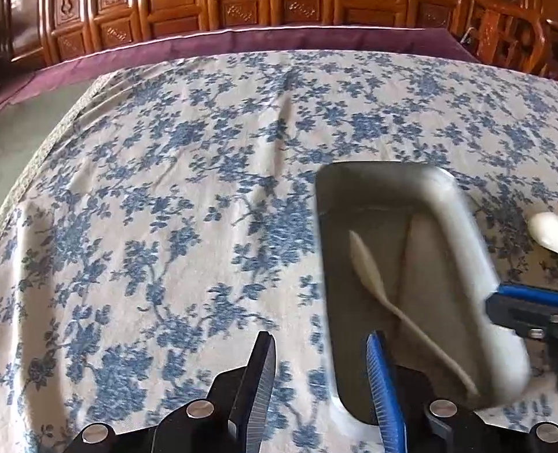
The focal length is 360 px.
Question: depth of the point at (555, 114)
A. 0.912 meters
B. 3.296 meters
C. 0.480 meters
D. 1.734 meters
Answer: C

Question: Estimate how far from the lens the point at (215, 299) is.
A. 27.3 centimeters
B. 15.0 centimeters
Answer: A

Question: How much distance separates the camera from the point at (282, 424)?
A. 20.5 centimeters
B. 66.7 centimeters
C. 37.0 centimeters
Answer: A

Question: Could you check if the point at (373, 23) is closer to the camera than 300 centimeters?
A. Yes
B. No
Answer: A

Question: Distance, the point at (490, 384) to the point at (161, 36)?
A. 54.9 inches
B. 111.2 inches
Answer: A

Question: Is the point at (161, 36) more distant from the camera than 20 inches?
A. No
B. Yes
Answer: B

